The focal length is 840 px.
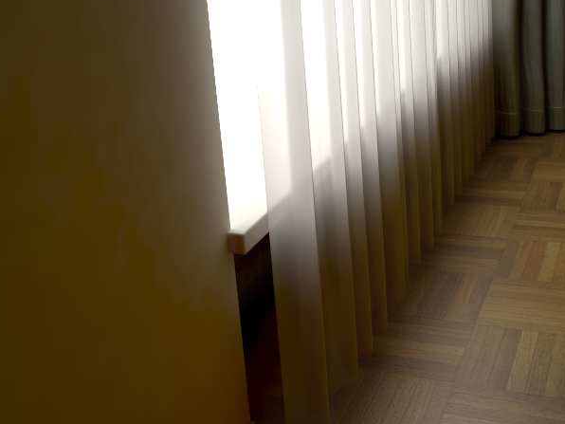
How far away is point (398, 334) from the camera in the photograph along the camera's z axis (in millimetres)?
2045

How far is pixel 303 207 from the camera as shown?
149 centimetres

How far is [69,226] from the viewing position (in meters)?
1.06

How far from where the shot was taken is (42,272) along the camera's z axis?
1.02 metres

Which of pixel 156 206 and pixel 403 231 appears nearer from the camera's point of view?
pixel 156 206

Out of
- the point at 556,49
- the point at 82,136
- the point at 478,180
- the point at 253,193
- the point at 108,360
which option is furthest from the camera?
the point at 556,49

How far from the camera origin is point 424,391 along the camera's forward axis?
71.7 inches

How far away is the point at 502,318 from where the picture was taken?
2073 millimetres

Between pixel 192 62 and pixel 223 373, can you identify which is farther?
pixel 223 373

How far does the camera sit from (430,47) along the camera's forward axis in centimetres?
227

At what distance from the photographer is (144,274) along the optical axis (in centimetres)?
123

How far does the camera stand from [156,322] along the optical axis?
127 centimetres

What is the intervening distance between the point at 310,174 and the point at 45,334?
593mm

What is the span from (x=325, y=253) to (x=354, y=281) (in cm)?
21

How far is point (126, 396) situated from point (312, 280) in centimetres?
45

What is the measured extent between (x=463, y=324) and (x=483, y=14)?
4.71 feet

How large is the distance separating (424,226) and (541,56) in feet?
4.35

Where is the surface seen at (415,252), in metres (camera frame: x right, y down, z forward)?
(0.36, 0.11, 2.28)

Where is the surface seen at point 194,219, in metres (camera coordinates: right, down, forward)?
(-0.14, 0.01, 1.35)

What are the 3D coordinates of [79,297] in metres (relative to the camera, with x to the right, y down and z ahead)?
(-0.26, 0.11, 1.09)

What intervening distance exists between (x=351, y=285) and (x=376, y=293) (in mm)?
241

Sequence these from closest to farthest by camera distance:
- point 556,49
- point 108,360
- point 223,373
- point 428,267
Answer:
point 108,360, point 223,373, point 428,267, point 556,49

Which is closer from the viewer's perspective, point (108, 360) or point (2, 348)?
point (2, 348)
